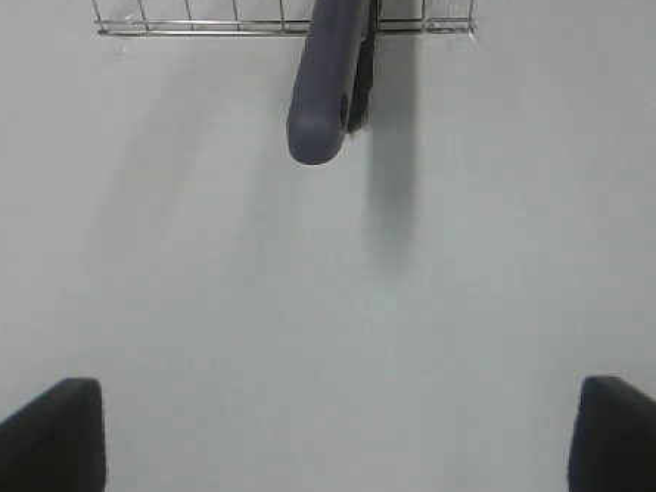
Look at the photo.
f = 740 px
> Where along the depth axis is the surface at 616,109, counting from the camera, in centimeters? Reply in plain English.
It's 51.1 centimeters away.
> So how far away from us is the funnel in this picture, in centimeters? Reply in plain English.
I can't spot any funnel.
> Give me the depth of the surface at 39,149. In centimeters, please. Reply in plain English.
The surface at 39,149 sits about 52.1 centimeters away.
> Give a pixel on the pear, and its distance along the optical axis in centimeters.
I'd need a view that shows the pear, and this one doesn't.
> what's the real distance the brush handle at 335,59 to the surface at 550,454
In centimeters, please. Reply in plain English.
Estimated: 22.8 centimeters.
